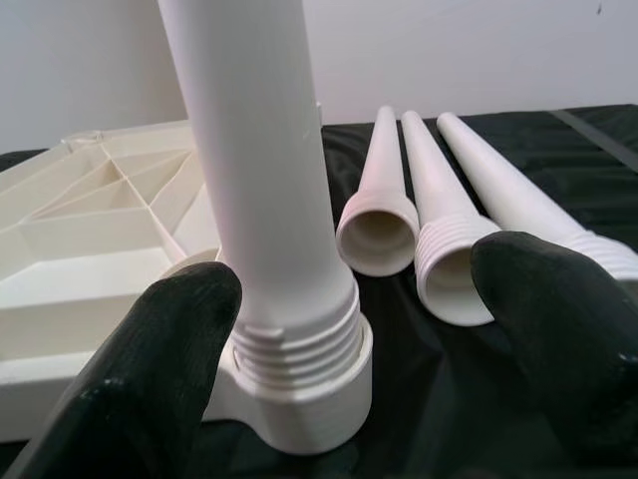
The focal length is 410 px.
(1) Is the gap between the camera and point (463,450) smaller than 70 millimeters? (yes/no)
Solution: No.
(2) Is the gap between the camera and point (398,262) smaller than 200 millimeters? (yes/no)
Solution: No.
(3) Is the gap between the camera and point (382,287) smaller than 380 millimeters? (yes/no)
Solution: Yes.
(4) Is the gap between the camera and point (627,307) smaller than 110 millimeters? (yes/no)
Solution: Yes.
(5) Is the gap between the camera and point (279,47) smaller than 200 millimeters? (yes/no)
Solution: Yes.
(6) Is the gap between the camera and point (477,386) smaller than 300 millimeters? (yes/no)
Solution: Yes.
